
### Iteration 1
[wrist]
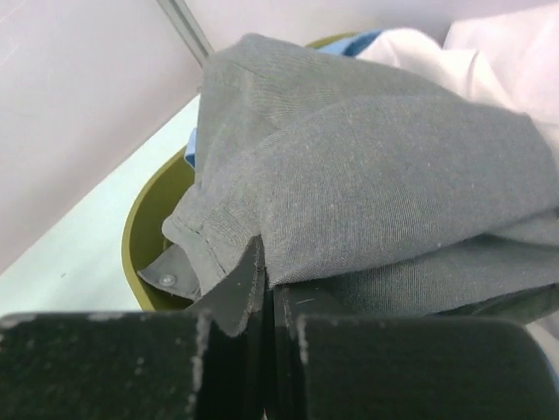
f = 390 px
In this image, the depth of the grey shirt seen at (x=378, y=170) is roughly 11.9 centimeters.

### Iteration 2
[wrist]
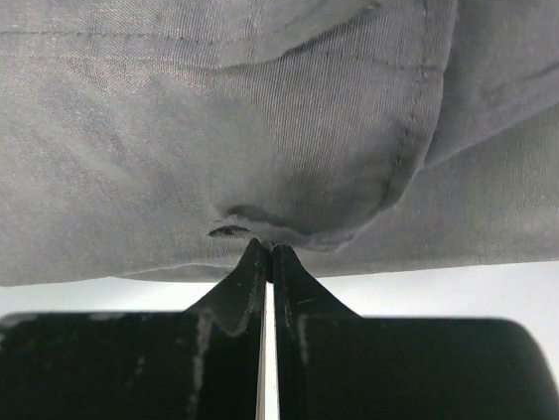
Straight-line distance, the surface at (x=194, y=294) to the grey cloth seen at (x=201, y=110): 12.0 centimeters.
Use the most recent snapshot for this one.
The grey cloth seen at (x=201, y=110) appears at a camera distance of 13.5 centimeters.
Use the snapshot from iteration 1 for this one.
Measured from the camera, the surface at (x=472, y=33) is 22.3 centimeters away.
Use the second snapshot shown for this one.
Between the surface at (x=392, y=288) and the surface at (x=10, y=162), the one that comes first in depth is the surface at (x=10, y=162).
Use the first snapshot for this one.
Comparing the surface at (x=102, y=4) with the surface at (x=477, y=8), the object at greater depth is the surface at (x=102, y=4).
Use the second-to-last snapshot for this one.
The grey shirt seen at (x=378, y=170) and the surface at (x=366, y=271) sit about 3.1 centimeters from each other.
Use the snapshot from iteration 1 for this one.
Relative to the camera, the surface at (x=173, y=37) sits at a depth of 64.7 centimeters.
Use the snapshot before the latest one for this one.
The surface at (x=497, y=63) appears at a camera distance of 20.8 centimeters.
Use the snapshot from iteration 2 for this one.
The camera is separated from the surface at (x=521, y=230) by 16.3 centimeters.
